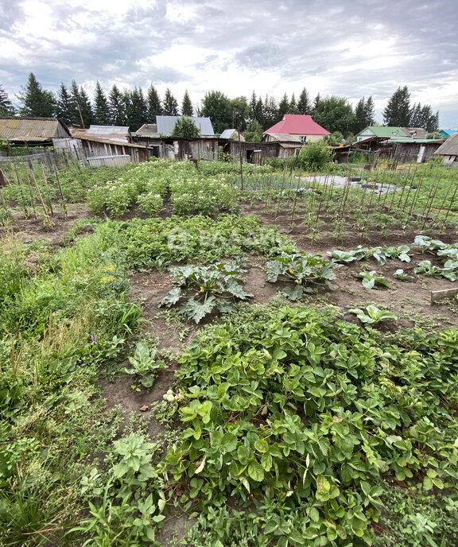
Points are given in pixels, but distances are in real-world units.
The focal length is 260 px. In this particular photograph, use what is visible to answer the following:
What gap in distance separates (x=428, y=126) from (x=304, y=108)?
1590 inches

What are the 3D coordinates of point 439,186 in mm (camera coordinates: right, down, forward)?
(10013, -4145, 12148)

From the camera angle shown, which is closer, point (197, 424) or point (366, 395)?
point (197, 424)

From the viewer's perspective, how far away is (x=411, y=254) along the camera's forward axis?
14.7ft

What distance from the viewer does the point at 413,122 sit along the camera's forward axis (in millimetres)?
72938

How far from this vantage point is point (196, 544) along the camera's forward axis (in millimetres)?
1343

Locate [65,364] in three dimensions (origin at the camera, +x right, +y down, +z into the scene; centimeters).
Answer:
(-145, 81, 226)

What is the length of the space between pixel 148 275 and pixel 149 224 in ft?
6.44

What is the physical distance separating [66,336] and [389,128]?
62777 millimetres

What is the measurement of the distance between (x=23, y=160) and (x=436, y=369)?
54.2 feet

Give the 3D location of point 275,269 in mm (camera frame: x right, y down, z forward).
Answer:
(638, -60, 3498)

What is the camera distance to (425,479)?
5.14ft

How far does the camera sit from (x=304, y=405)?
186 centimetres

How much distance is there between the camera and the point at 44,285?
3174 mm

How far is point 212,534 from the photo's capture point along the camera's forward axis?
139 centimetres

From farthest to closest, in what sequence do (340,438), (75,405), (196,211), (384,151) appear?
(384,151) → (196,211) → (75,405) → (340,438)

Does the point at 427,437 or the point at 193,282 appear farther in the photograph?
the point at 193,282

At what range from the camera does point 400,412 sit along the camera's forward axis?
191cm

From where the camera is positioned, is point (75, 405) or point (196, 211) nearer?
point (75, 405)

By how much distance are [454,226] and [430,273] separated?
11.5ft

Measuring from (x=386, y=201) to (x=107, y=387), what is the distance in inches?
399

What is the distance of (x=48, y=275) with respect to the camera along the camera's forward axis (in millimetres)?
3578

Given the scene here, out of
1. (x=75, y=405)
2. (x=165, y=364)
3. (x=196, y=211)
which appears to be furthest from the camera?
(x=196, y=211)
